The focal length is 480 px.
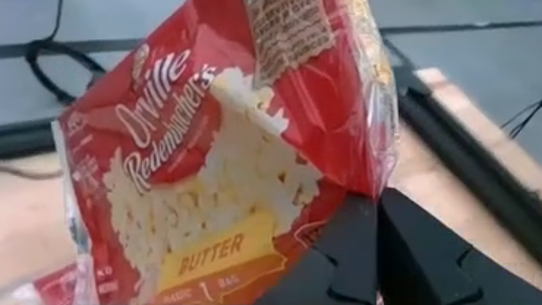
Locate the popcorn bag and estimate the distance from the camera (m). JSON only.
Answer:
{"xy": [239, 151], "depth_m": 0.124}

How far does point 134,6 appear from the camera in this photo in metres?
2.063

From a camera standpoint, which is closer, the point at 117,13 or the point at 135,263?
the point at 135,263

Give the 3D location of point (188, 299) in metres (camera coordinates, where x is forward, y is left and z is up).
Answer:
(0.135, 0.022, -0.040)

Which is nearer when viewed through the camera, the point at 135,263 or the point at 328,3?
the point at 328,3

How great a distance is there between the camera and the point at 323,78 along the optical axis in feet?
0.352

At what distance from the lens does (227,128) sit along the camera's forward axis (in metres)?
0.126

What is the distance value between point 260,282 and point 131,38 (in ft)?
6.322

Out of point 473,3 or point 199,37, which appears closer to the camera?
point 199,37

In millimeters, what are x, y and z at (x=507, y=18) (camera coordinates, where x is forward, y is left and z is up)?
(3398, -1818, 1028)

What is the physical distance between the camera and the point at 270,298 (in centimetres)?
6.3

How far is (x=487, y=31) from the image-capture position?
3.081 metres

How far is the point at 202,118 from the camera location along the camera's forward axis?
13.2 cm

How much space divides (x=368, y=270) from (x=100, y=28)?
2.000 metres

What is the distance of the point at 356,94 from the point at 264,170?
0.032 metres

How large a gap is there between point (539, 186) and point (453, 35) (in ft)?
8.328

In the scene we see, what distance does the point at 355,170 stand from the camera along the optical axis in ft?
0.333

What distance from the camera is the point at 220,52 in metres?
0.132
